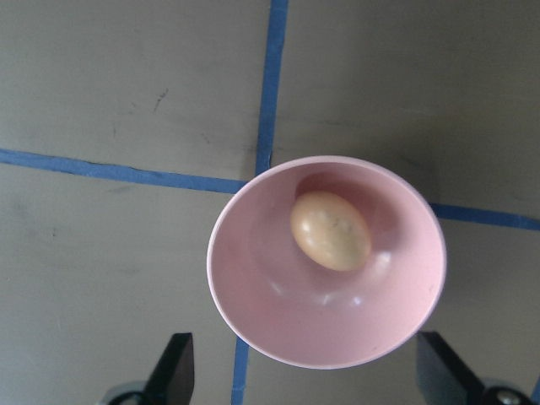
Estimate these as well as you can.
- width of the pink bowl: 13.1 cm
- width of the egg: 5.6 cm
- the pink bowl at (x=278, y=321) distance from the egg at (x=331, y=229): 7.3 cm
